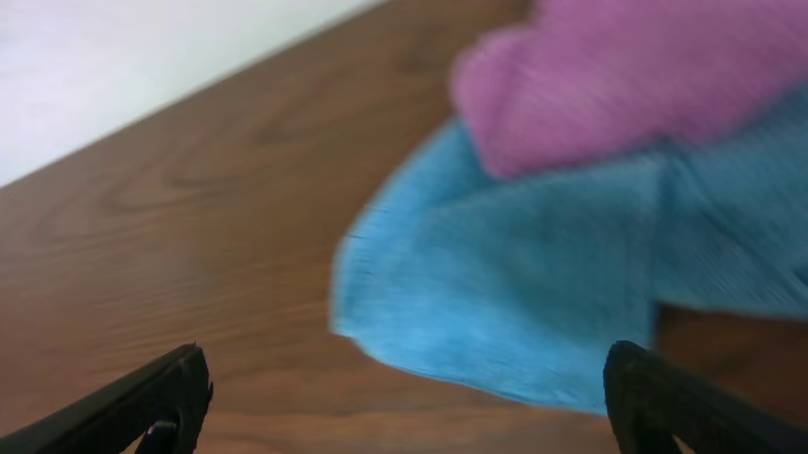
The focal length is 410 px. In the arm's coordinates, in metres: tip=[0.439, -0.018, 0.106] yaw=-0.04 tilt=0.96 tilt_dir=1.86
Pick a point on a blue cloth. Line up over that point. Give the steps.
Blue cloth: at (503, 275)
Spot straight below the gripper: (505, 403)
Error right in the image ≈ 0.010 m
Error up in the image ≈ 0.053 m
Image right, in the arm's axes = (cos(yaw), sin(yaw)) = (cos(-0.04), sin(-0.04)) = (0.999, -0.040)
Image up, in the arm's axes = (-sin(yaw), cos(yaw)) = (0.040, 0.999)
Move = error right × image right + error up × image up = 0.010 × (0.999, -0.040) + 0.053 × (0.040, 0.999) = (0.012, 0.053) m
New position = tip + move = (0.439, -0.018) + (0.012, 0.053) = (0.451, 0.035) m
Distance to move = √(0.012² + 0.053²) = 0.054 m
Lined up to begin with (within 0.02 m)? 0.054 ≥ 0.02, so no
